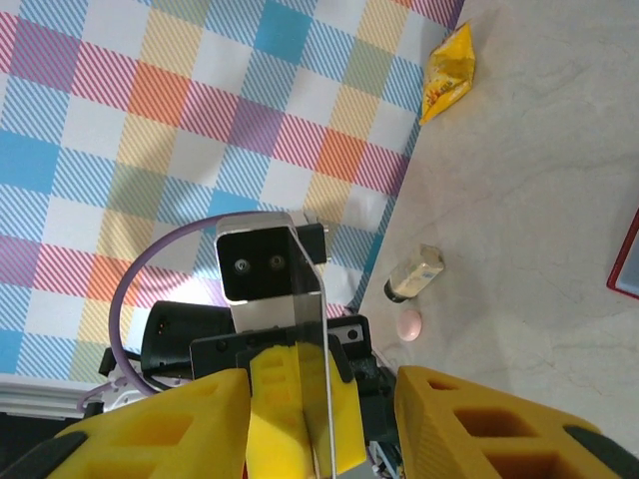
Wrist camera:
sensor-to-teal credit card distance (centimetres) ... not found
